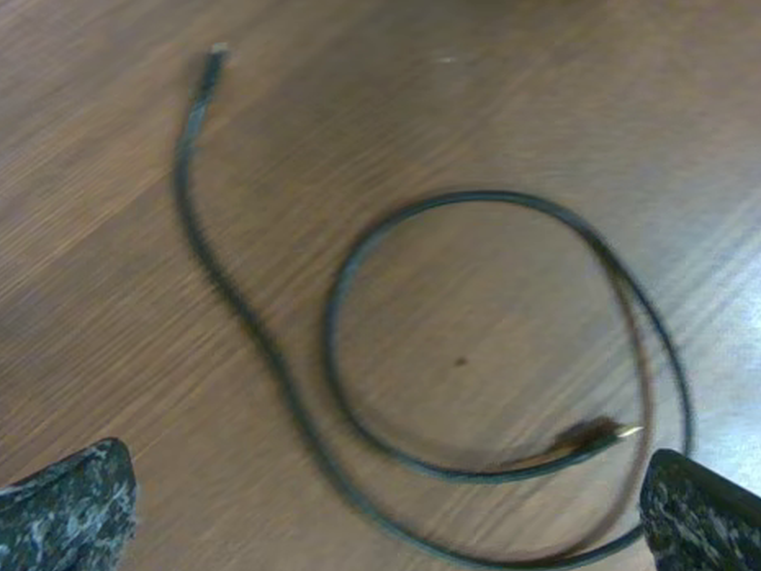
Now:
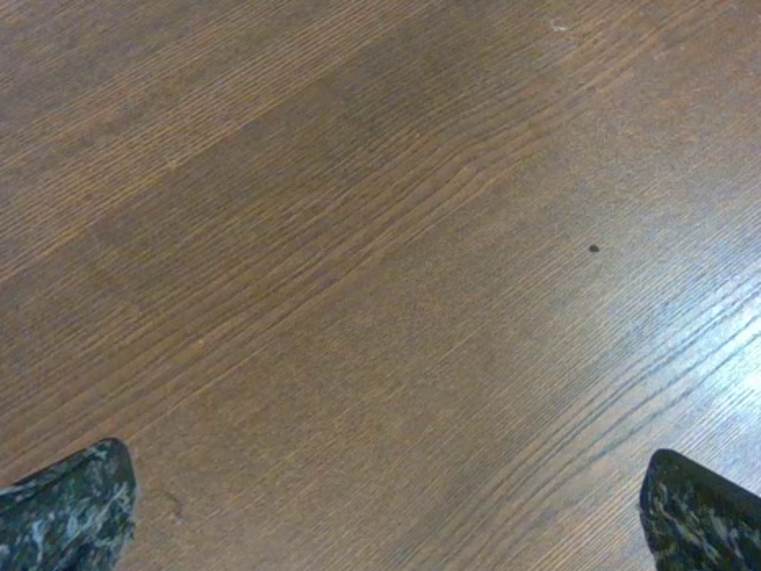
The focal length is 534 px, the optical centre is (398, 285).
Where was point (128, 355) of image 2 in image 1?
[32, 451]
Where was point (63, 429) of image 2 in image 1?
out of view
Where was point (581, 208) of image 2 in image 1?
[486, 241]
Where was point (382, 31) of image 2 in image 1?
[263, 87]
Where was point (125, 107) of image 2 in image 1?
[7, 198]
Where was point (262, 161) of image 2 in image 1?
[152, 235]
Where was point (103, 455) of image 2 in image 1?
on the gripper
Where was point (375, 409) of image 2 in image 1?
[292, 475]
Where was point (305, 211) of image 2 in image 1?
[201, 281]
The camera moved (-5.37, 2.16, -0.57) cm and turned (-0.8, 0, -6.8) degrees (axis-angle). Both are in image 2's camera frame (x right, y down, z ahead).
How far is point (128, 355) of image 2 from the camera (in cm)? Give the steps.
Same point in image 1: (32, 451)
Lens distortion: small
With the camera's turn undone = (32, 451) rotated by (0.8, 0, 6.8) degrees = (17, 399)
Disparity in x = 17 − 128 = -111 px
Pixels from centre = 17 − 398 = -381 px
Depth = (focal length × move right − pixels from centre × move ahead) ÷ disparity = (534 × (-5.37) − (-381) × (-0.57)) ÷ (-111) = (-2867.58 − 217.17) ÷ (-111) = -3084.75 ÷ (-111) = 27.8 cm
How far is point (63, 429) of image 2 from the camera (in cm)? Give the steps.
Same point in image 1: out of view, so can't triangulate
Estimated depth ≈ 26.2 cm
